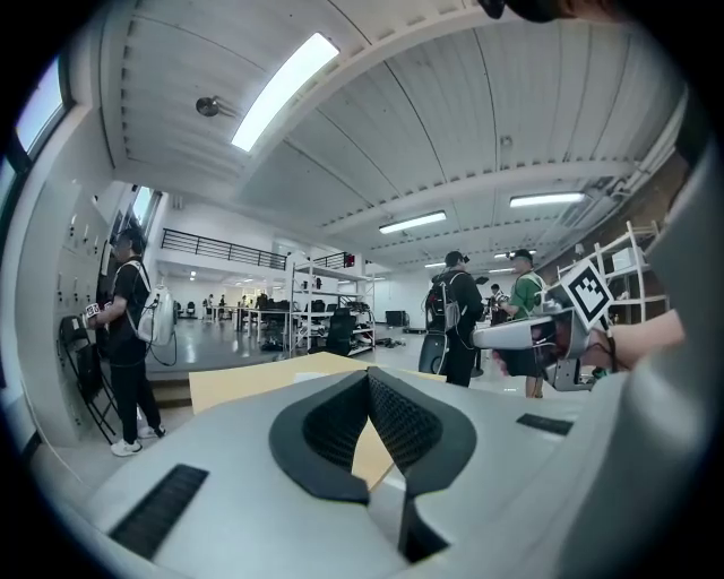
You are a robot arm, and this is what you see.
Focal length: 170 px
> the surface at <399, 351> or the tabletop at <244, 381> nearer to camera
Pretty sure it's the tabletop at <244, 381>.
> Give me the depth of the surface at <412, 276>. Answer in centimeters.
About 570 cm from the camera.
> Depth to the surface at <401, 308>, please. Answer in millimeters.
Estimated at 5871 mm.
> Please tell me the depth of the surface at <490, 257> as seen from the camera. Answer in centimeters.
Looks like 462 cm.
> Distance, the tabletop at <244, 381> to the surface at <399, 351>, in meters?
Estimated: 3.81 m.
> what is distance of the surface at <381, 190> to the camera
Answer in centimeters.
It's 229 cm away.
